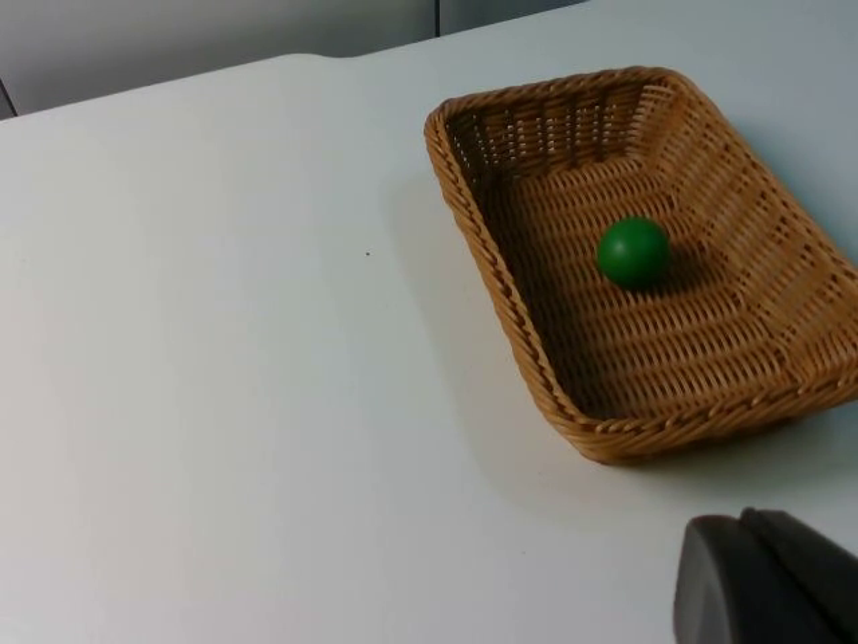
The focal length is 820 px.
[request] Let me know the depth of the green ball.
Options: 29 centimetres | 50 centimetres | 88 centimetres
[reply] 50 centimetres
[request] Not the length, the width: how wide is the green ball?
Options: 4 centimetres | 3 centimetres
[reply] 4 centimetres
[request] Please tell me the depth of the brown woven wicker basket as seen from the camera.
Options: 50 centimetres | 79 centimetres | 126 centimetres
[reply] 50 centimetres
